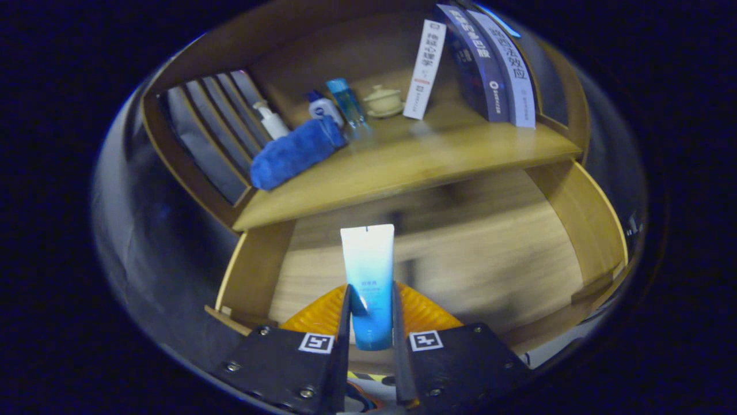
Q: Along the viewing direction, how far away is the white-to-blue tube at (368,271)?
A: 13.3 centimeters
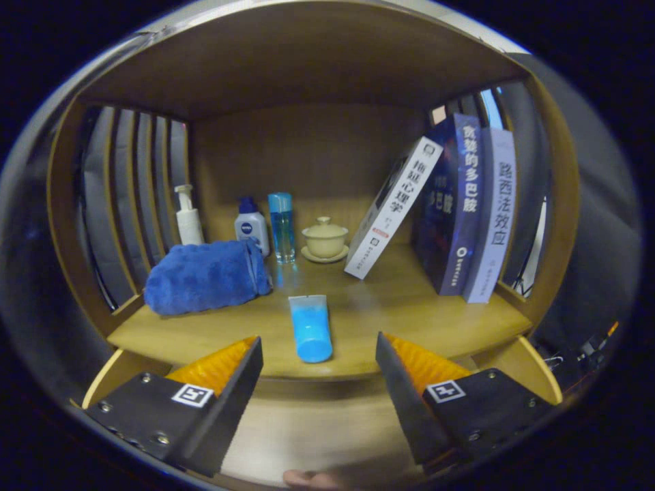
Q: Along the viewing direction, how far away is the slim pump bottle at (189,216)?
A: 35.2 centimeters
